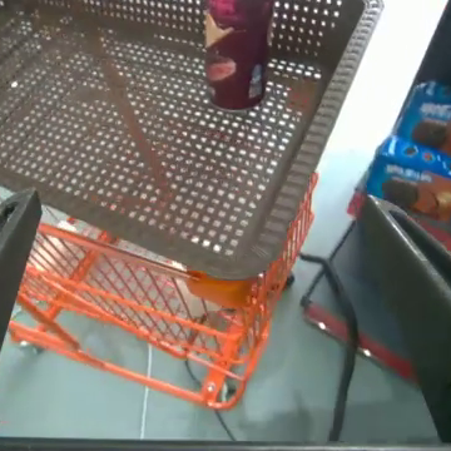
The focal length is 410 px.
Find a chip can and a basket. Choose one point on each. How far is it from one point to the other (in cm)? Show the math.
Chip can: pixel (238, 57), depth: about 39.3 cm
Basket: pixel (79, 149), depth: about 44.9 cm
Offset in the image plane: about 18.3 cm
Depth offset = 44.9 - 39.3 = 5.6 cm
Straight-line distance = sqrt(offset in the image plane^2 + depth offset^2) = sqrt(18.3^2 + 5.6^2) = 19.1 cm
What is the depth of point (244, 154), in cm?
41.5
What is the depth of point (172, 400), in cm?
100.6
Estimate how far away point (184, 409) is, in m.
0.99
